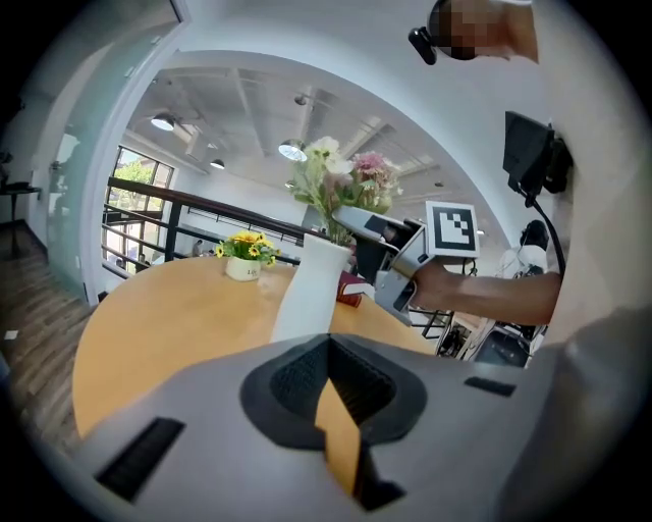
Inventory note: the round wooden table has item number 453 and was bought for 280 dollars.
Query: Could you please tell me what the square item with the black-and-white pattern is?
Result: It is a printed fiducial-style marker attached to a hand-held device.
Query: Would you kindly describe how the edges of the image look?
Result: The corners are dark and the view is curved, as with a fisheye lens.
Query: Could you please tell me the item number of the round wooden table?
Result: Item number 453.
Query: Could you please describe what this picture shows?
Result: A wide-angle view from a gripper shows a round wooden table with flowers on it, while a person's arm reaches in with another device beside a railing in a bright indoor space.
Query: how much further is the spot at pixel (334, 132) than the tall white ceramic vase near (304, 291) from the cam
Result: Around 9.6 feet deeper.
